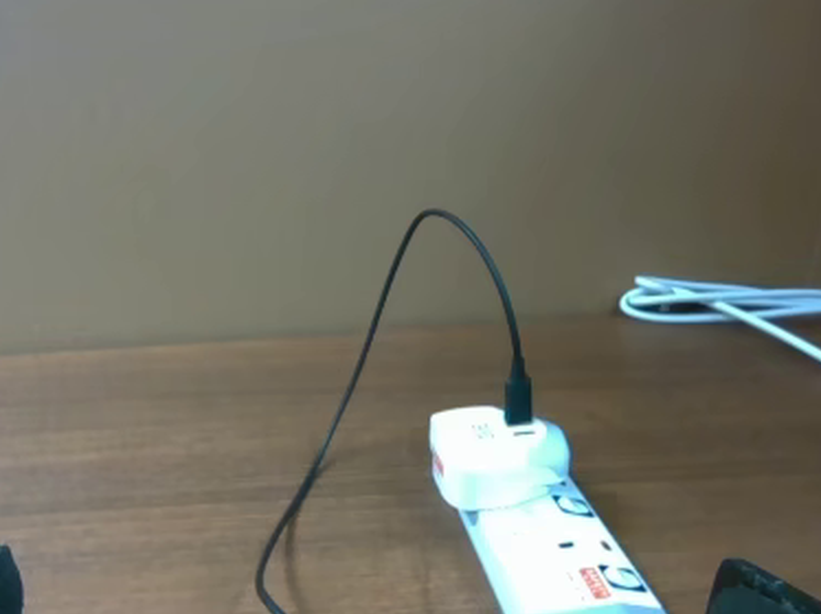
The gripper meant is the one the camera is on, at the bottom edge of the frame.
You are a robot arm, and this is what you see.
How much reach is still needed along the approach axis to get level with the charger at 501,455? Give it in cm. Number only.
23.0
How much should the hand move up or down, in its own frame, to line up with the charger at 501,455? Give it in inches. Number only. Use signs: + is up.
-5.3
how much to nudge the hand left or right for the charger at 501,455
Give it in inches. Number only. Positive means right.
2.7
